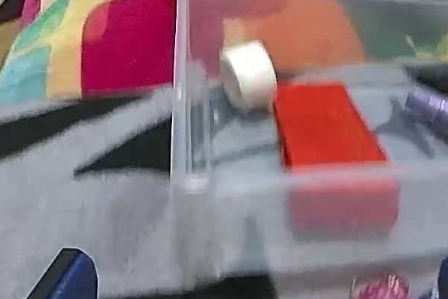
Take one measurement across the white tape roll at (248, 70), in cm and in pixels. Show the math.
Physical span ≈ 4.4 cm
Edge pixels: (239, 42), (256, 110)
Apparent span = sqrt((256 - 239)^2 + (110 - 42)^2) = 70 px
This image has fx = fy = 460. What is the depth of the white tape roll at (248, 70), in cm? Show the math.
Depth = focal length * physical span / apparent span = 460 * 4.4 / 70 = 28.9 cm
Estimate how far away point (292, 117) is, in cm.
28.3
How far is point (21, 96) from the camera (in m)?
0.420
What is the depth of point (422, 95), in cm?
30.4
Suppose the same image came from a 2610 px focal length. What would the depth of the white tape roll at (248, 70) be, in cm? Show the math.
Depth = focal length * physical span / apparent span = 2610 * 4.4 / 70 = 164.1 cm
